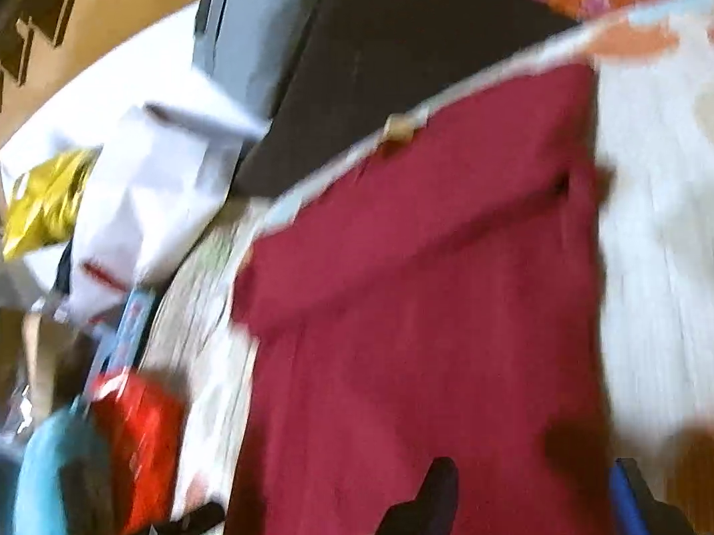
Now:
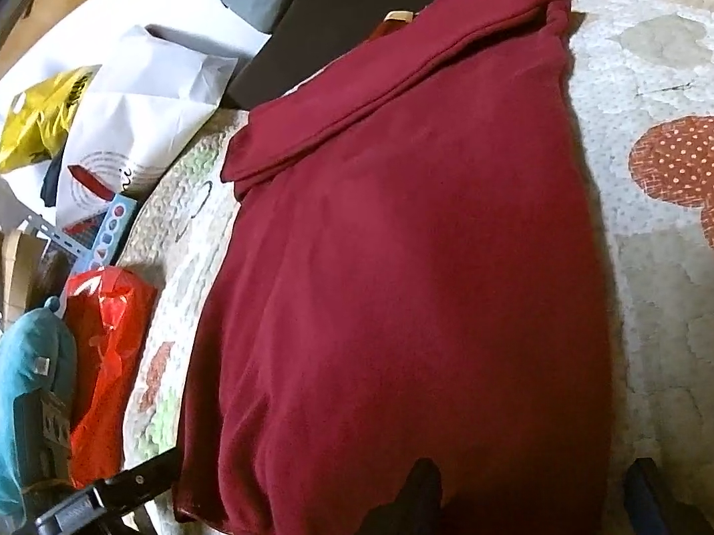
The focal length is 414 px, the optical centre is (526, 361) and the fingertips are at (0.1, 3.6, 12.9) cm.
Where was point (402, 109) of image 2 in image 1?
[411, 300]
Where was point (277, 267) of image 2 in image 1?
[303, 473]
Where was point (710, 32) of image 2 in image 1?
out of view
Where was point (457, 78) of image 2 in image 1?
[472, 273]
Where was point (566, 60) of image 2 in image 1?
[596, 279]
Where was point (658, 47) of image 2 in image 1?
[709, 251]
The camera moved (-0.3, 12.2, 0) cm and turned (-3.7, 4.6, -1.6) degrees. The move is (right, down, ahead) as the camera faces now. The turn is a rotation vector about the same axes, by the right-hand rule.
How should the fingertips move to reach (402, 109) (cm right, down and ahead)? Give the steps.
In image 1: (411, 300)
Lens distortion: too large to triangulate
Estimated depth ~ 23.1 cm
Right of the camera ~ -8.3 cm
Down from the camera ~ -17.0 cm
From the fingertips = (right, down, depth) - fingertips = (-8.3, -17.0, 23.1) - (0.1, 3.6, 12.9) = (-8.4, -20.6, 10.2) cm
Is that point where the fingertips would close? no
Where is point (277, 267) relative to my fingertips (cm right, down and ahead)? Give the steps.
In image 1: (303, 473)
Lens distortion: too large to triangulate
Estimated depth ~ 23.5 cm
Right of the camera ~ -16.7 cm
Down from the camera ~ -6.3 cm
From the fingertips = (right, down, depth) - fingertips = (-16.7, -6.3, 23.5) - (0.1, 3.6, 12.9) = (-16.8, -9.9, 10.6) cm
Is that point where the fingertips would close? no
